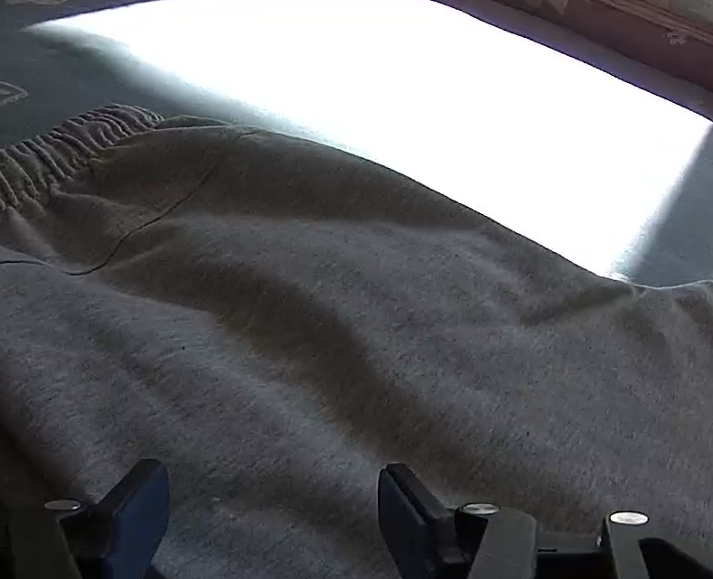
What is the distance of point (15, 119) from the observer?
393 millimetres

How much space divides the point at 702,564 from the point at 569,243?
1.019 feet

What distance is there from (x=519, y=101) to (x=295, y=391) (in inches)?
18.00

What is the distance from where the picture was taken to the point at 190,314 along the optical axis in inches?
8.42

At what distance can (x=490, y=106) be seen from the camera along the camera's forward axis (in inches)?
21.65

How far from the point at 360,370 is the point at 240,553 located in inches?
2.97

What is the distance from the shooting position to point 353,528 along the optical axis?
0.526 ft

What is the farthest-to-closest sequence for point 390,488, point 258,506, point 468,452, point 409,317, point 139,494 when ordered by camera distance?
point 409,317
point 468,452
point 258,506
point 390,488
point 139,494

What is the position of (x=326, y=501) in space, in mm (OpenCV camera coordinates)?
(-7, 54, 165)

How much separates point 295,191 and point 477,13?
2.503ft

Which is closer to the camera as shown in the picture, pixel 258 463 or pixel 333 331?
pixel 258 463

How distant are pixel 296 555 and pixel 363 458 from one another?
1.51 inches

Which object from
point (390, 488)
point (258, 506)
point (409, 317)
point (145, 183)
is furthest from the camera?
point (145, 183)

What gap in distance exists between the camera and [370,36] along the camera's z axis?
0.68 meters

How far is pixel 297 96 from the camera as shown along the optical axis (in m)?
0.49

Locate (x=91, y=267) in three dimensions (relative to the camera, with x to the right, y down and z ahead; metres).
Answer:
(-0.093, -0.008, 0.226)

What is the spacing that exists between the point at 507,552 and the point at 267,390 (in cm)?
11.8

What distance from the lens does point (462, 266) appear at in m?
0.26

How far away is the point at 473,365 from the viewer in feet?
0.73

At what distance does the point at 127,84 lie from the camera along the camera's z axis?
1.518 feet

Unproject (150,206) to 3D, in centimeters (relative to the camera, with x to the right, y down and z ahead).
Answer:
(-8.1, -3.4, 25.7)

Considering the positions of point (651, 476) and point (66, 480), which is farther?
point (651, 476)

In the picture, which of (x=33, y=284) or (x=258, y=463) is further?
(x=33, y=284)
